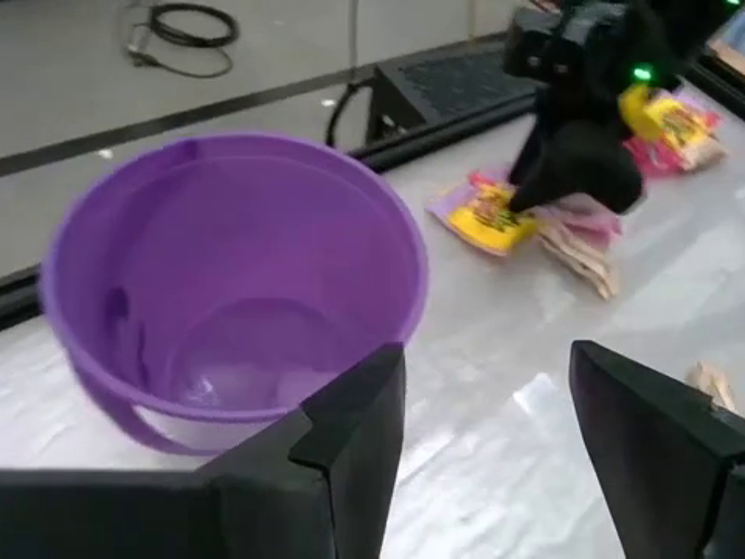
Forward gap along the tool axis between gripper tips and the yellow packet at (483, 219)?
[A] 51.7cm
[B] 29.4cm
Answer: B
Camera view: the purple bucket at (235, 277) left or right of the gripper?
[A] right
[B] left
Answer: B
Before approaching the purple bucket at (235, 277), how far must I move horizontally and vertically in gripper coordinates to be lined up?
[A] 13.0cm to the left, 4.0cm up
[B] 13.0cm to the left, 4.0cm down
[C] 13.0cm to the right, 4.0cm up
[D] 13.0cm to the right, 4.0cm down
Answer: B
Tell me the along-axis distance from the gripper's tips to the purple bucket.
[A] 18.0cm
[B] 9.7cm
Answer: A
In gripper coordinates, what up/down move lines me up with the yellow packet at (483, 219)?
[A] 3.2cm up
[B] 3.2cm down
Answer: B
